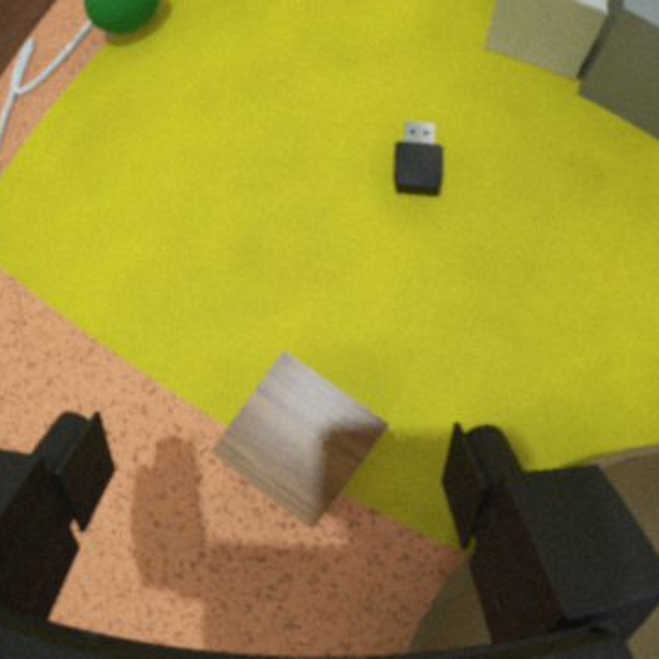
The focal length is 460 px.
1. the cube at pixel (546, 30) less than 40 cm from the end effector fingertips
yes
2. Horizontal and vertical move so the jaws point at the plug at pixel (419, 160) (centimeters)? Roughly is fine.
right 5 cm; up 6 cm
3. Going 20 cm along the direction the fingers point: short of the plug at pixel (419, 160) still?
no
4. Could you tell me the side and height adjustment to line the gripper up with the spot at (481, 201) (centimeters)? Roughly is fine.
right 7 cm; up 5 cm
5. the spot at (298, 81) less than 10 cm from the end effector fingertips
no
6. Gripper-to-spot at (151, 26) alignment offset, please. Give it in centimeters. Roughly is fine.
left 8 cm; up 14 cm
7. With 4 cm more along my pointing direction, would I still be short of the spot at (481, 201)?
yes
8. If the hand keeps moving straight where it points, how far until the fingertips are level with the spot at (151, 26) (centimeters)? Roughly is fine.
17 cm
